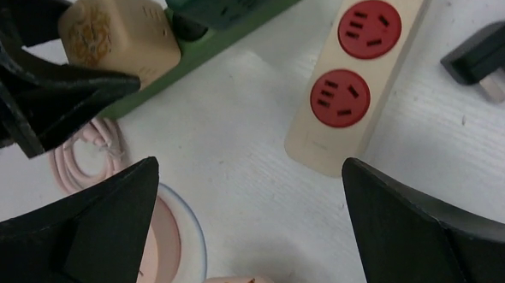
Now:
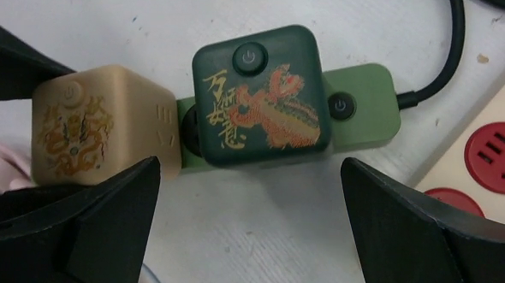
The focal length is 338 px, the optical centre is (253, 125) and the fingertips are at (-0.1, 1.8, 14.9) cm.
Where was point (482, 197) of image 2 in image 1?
[359, 66]
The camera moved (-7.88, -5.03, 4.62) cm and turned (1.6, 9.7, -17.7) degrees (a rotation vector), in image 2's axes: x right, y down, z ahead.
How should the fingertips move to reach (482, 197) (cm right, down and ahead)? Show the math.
In image 1: (359, 66)
Lens distortion: small
With the camera's turn undone = (359, 66) rotated by (-1.6, -9.7, 17.7) degrees = (310, 103)
Parallax in x = 310 - 482 = -172 px
Pixels from centre = 310 - 253 = 57 px
Depth = (focal length * move right - pixels from centre * move ahead) / parallax = (338 * (-7.88) - 57 * 4.62) / (-172) = (-2663.44 - 263.34) / (-172) = -2926.78 / (-172) = 17.0 cm
Right of the camera ~ 11.7 cm
Down from the camera ~ 3.6 cm
From the fingertips = (right, down, depth) - fingertips = (11.7, 3.6, 17.0) - (-0.1, 1.8, 14.9) = (11.8, 1.8, 2.1) cm
Between the fingers? no
